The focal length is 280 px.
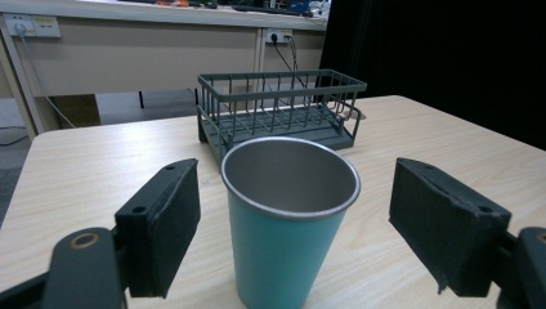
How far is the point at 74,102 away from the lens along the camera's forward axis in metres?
1.685

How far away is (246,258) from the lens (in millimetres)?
172

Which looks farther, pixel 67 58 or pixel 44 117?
pixel 44 117

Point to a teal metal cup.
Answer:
(290, 219)

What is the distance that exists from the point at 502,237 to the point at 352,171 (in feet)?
0.373

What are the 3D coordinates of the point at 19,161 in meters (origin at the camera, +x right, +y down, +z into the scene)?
(-1.266, 0.034, 1.388)

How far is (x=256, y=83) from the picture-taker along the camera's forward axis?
6.002 feet

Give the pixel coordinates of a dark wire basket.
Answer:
[280,106]

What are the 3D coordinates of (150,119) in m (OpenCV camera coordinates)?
(-0.873, -0.254, 1.979)

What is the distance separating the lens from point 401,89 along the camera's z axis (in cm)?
142.5

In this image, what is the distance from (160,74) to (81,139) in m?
1.257

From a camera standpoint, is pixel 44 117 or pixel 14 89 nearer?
pixel 14 89

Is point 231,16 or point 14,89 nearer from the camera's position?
point 14,89

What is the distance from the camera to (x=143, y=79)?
4.924ft

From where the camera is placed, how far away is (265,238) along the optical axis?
0.494 ft

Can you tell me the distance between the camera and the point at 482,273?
68 mm

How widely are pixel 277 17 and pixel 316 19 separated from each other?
0.281m

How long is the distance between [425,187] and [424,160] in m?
0.415

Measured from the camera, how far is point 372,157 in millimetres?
437
